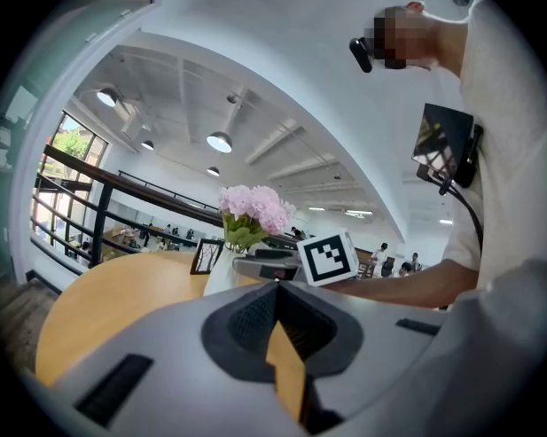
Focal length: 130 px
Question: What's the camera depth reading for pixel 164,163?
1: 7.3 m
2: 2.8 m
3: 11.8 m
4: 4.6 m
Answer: 4

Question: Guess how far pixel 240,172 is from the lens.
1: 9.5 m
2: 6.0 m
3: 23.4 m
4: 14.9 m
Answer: 2

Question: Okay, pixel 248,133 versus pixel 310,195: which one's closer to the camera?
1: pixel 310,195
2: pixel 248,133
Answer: 2

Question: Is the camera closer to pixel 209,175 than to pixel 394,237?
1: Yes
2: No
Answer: 2

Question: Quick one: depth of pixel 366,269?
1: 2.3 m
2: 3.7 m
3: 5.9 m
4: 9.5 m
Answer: 1

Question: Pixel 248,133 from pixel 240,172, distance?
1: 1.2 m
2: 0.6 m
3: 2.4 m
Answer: 3

